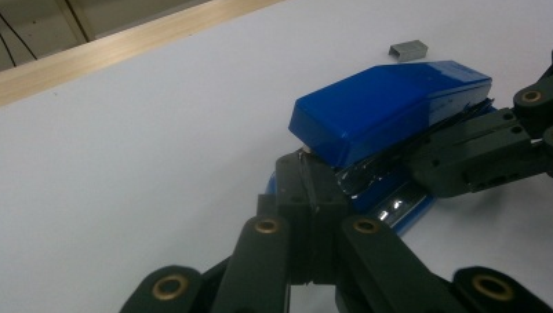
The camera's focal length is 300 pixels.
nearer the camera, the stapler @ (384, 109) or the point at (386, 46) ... stapler @ (384, 109)
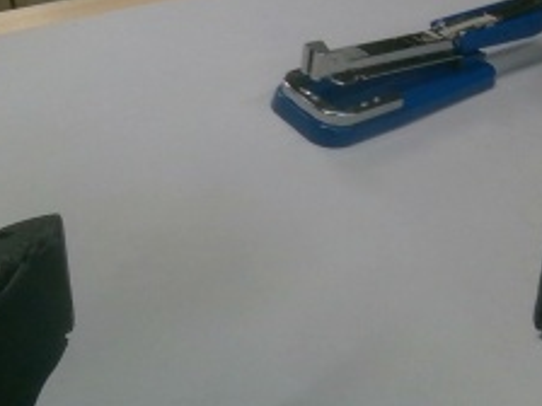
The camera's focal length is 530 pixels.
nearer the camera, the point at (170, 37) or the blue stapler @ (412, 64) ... blue stapler @ (412, 64)
